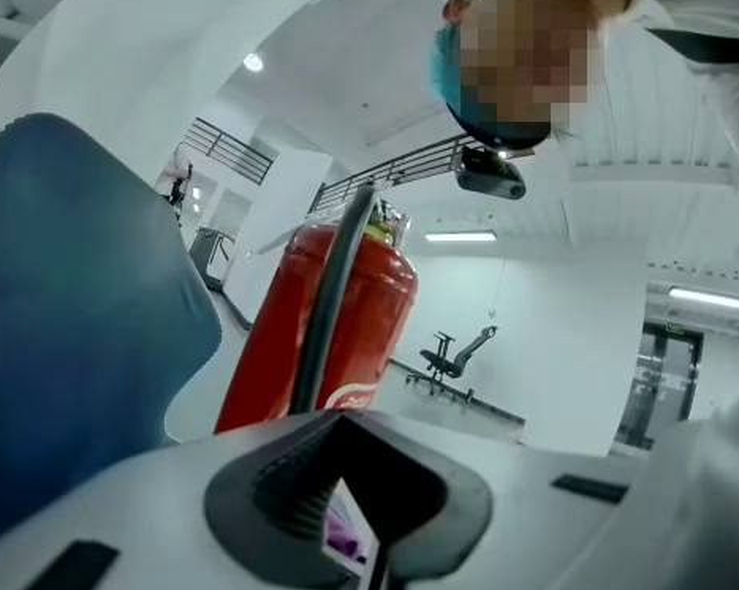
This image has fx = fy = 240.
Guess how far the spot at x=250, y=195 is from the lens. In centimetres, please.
480.0 cm
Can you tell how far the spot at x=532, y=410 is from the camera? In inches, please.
98.2 in
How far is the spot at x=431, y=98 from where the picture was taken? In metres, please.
4.060 m
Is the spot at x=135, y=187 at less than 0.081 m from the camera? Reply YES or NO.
NO
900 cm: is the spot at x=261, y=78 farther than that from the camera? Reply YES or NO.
NO
